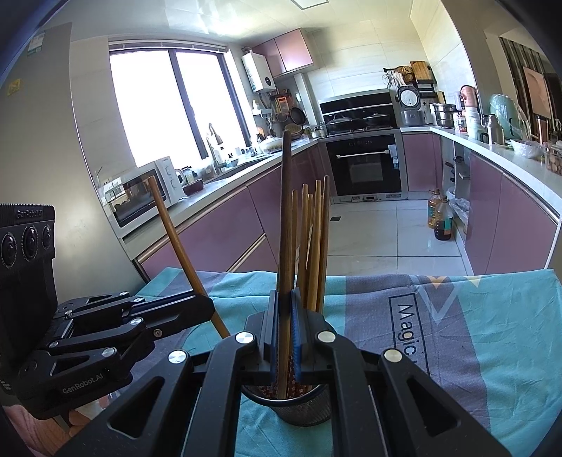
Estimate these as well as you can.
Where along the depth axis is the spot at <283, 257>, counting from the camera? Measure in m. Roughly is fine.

0.12

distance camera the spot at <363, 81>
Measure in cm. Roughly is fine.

197

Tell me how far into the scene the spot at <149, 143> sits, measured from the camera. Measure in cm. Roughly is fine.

126

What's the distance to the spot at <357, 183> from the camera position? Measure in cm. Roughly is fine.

231

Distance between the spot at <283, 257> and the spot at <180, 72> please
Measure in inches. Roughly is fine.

89

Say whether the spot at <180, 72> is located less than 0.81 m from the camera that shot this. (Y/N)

N

